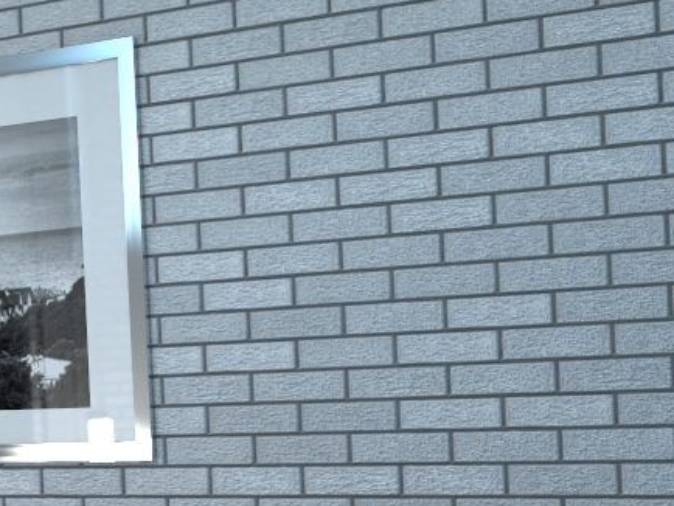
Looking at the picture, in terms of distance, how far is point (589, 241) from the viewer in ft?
9.49

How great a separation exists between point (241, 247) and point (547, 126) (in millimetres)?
747

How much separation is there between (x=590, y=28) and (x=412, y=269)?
621mm

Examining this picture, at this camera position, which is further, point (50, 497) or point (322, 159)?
point (50, 497)

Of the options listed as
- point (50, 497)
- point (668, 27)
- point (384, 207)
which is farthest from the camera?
point (50, 497)

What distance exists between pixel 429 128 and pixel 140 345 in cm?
86

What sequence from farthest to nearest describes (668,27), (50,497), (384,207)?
(50,497)
(384,207)
(668,27)

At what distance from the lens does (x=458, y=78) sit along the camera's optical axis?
302cm

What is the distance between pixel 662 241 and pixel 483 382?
18.5 inches

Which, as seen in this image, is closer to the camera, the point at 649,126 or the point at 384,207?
the point at 649,126

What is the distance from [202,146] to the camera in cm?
324

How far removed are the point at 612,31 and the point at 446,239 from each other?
0.54m

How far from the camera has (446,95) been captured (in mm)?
3025

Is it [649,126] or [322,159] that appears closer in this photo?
[649,126]

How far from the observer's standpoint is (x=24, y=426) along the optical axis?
11.1ft

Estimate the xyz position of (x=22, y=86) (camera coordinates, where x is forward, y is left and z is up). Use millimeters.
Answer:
(3417, 781, 414)

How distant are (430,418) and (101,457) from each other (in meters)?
0.83

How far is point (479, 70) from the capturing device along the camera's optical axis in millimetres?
3001

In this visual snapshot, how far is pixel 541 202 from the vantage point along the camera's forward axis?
2.93 m

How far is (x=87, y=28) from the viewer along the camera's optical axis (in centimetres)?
337

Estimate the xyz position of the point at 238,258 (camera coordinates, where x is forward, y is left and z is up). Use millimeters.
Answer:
(3191, 229, -13)

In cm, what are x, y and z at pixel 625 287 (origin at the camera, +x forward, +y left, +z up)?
(286, -59, -7)

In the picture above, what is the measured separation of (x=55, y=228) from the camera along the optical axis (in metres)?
3.36
